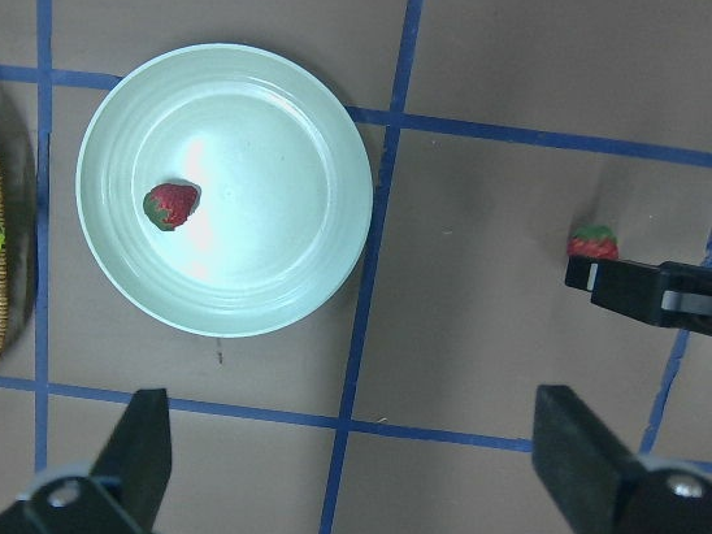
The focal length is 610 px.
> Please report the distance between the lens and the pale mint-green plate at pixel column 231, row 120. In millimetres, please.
roughly 409 millimetres
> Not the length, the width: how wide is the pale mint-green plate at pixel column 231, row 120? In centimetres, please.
roughly 19.5 centimetres
